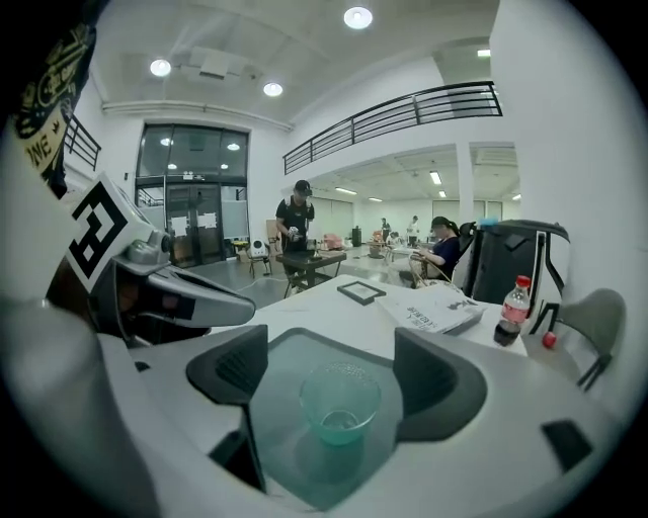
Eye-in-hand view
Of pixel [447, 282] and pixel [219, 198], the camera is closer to pixel [447, 282].
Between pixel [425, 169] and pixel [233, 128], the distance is 610 centimeters.
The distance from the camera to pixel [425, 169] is 314 centimeters.
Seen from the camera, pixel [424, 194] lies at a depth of 469 centimeters.
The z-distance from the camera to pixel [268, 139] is 451 centimeters.
